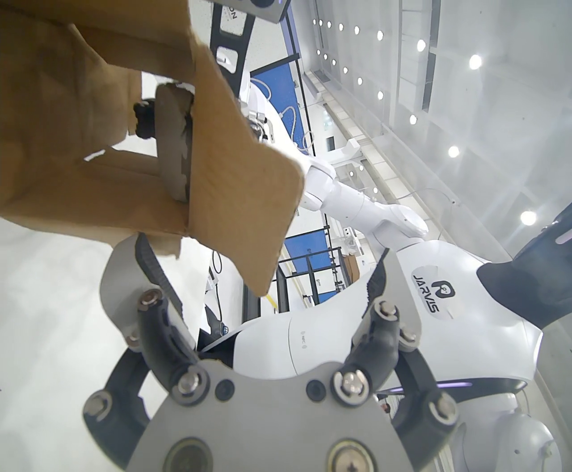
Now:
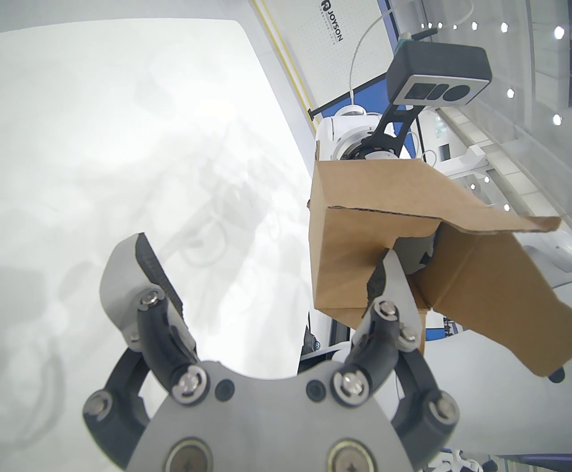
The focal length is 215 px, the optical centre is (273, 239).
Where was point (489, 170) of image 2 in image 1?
[363, 160]
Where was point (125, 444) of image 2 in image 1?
on the gripper
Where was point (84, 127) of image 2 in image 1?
out of view
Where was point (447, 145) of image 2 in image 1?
[332, 138]
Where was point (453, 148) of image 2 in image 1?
[337, 140]
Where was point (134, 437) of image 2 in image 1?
on the gripper
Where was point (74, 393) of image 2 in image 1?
out of view
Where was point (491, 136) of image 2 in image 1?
[364, 131]
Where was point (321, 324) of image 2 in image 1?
[233, 308]
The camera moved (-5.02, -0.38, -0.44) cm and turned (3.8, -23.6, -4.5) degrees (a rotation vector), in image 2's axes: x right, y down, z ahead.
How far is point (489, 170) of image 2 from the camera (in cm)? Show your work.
Match in image 1: (363, 160)
Lens distortion: too large to triangulate
Depth ≈ 432.5 cm
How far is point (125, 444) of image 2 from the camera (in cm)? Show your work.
Match in image 1: it moves with the camera, so can't triangulate
Depth ≈ 5.3 cm
